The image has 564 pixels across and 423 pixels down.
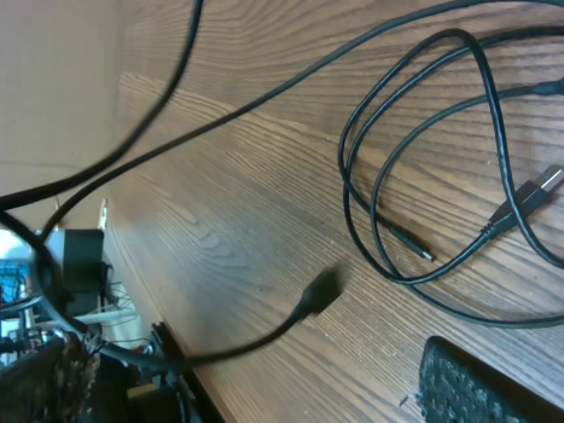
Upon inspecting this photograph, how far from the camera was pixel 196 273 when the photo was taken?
0.535m

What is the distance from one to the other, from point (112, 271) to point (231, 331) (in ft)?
1.670

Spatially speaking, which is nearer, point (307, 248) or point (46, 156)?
point (307, 248)

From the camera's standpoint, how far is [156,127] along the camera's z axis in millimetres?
656

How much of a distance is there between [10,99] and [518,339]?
0.902 metres

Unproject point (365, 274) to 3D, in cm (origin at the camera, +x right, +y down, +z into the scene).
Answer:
(6.4, 4.9, 30.8)

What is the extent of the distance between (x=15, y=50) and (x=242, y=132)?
0.593 m

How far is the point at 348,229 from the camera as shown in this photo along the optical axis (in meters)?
0.316

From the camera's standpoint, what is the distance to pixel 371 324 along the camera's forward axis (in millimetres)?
304

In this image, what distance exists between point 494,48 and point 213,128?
13.35 inches

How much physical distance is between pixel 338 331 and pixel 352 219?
0.312 feet

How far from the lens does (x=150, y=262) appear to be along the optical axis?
671mm

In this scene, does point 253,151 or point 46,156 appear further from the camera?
point 46,156

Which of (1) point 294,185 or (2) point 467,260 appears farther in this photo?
(1) point 294,185

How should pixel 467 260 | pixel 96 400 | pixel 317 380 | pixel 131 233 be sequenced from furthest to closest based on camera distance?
pixel 131 233 → pixel 96 400 → pixel 317 380 → pixel 467 260

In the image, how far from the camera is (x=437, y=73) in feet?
0.861

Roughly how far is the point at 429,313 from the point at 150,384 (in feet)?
1.263

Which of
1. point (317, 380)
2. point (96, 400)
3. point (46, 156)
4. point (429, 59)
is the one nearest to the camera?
point (429, 59)

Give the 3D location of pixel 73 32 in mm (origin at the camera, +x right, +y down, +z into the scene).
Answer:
(-426, -366, 770)

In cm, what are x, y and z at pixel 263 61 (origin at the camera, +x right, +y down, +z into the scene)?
(-2.0, -15.9, 41.3)

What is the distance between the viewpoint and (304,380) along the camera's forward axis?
361mm

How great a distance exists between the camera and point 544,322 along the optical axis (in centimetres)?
21.1

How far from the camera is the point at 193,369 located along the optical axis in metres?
0.534
